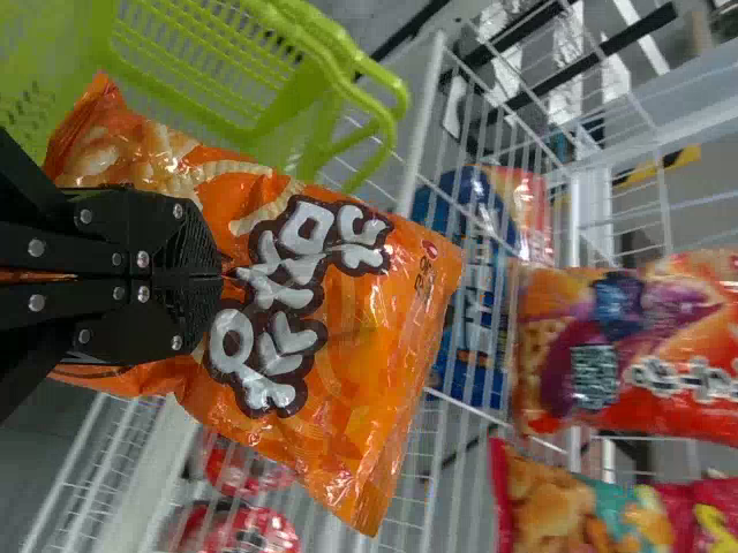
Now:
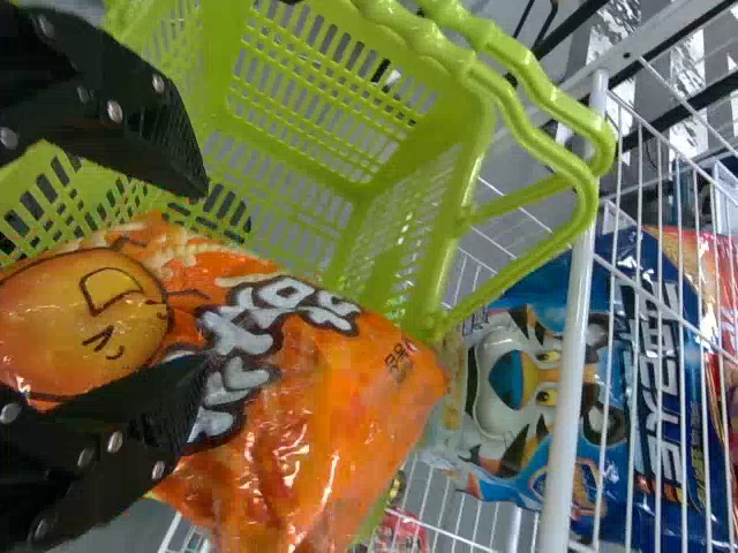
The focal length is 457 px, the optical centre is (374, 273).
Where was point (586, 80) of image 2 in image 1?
[430, 37]
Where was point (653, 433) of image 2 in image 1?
[471, 320]
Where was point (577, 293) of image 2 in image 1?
[402, 202]
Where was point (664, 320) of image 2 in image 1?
[487, 237]
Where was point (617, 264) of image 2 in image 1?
[457, 194]
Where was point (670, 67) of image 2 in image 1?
[555, 38]
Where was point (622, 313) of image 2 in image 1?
[458, 233]
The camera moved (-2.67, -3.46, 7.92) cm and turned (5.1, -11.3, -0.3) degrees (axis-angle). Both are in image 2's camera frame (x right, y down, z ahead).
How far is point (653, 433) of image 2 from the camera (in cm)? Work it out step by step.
Match in image 1: (471, 320)
Lens distortion: small
Without the rotation = (471, 320) rotated by (-5.1, 11.3, 0.3) degrees = (572, 367)
Shift in x = 572 − 653 = -81 px
Pixels from centre = 572 − 374 = 198 px
Depth = (focal length × move right − pixels from centre × move ahead) / shift = (457 × (-2.67) − 198 × 7.92) / (-81) = (-1220.19 − 1568.16) / (-81) = -2788.35 / (-81) = 34.4 cm
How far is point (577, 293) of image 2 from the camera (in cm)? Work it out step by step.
Match in image 1: (402, 202)
Lens distortion: small
Without the rotation = (402, 202) rotated by (-5.1, 11.3, 0.3) degrees = (494, 242)
Shift in x = 494 − 577 = -83 px
Pixels from centre = 494 − 374 = 120 px
Depth = (focal length × move right − pixels from centre × move ahead) / shift = (457 × (-2.67) − 120 × 7.92) / (-83) = (-1220.19 − 950.4) / (-83) = -2170.59 / (-83) = 26.2 cm
